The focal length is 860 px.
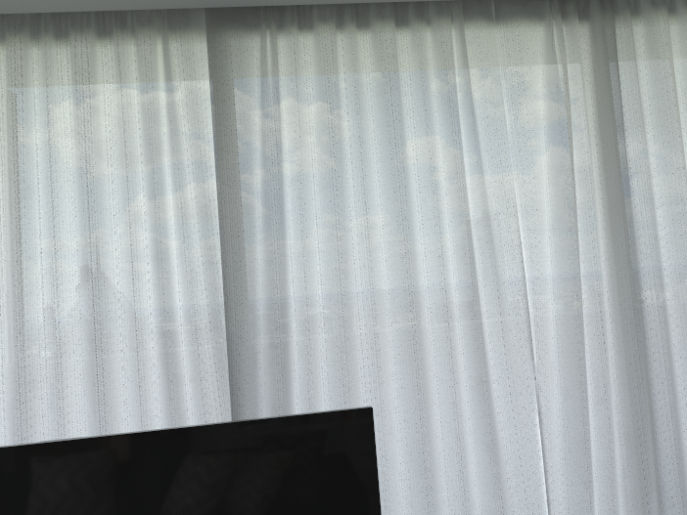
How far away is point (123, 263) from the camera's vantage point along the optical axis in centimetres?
310

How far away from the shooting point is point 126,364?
3.10 m

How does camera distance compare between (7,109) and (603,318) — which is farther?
(603,318)

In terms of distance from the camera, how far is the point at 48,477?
1717 millimetres

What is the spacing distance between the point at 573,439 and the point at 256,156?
1559mm

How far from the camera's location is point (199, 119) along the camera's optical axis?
3109 mm

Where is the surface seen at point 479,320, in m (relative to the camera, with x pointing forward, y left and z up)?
(3.14, -0.49, -0.23)

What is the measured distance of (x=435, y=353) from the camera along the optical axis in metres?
3.20

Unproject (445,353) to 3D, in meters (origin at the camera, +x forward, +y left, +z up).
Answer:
(3.17, -0.37, -0.35)

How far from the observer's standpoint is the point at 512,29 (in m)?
3.26

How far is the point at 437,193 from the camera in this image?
318 cm

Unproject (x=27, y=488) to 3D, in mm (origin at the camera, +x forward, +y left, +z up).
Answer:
(1712, 600, -437)

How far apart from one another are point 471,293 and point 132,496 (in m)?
1.69

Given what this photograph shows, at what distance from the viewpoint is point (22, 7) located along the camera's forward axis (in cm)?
289

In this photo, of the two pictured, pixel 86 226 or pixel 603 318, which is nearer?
pixel 86 226

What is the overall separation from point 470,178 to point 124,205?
4.14ft

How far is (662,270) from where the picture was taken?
3.31m

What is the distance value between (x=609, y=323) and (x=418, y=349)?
77cm

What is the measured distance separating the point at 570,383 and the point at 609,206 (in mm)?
689

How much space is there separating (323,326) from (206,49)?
1.11m
